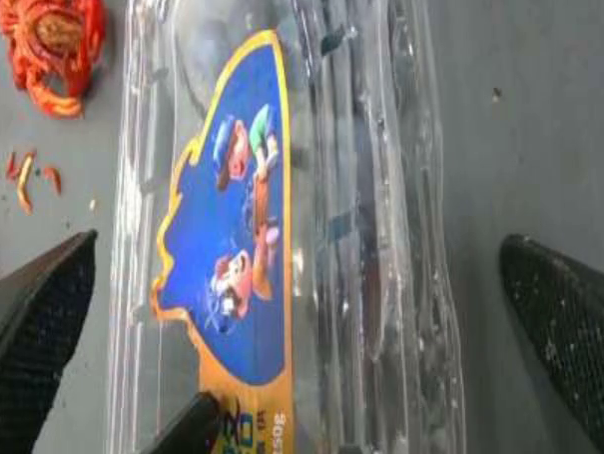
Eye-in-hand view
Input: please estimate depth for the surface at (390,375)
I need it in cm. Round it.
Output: 13
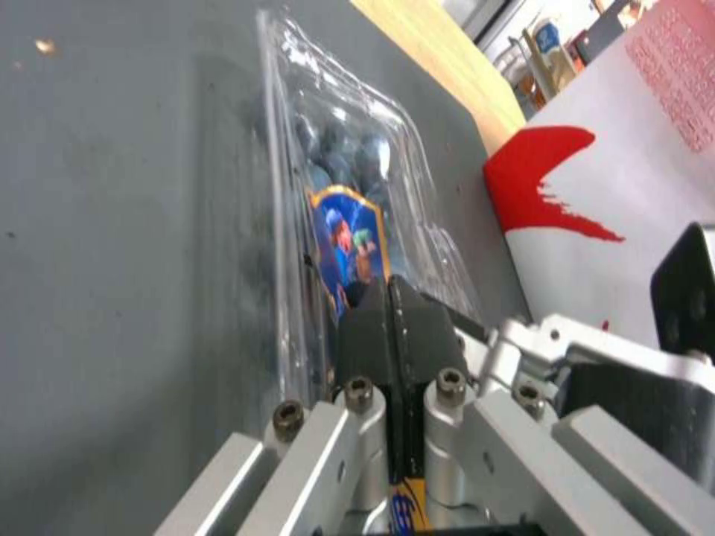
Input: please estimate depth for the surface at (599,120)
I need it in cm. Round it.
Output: 30
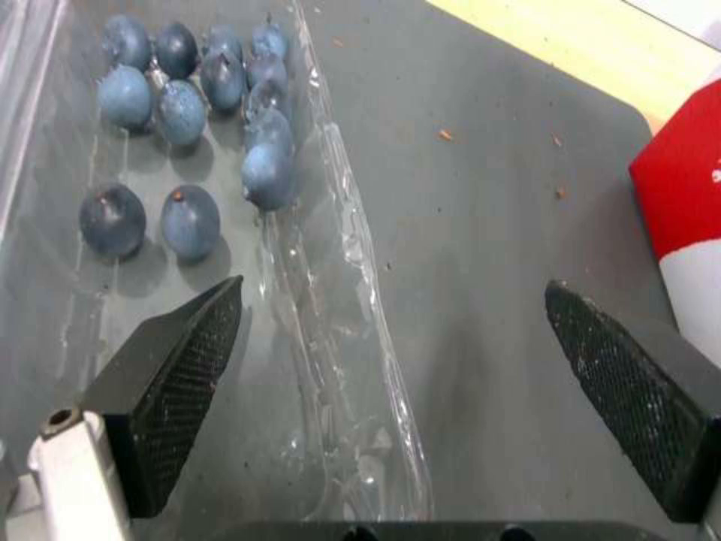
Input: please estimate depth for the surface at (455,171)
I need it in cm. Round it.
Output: 20
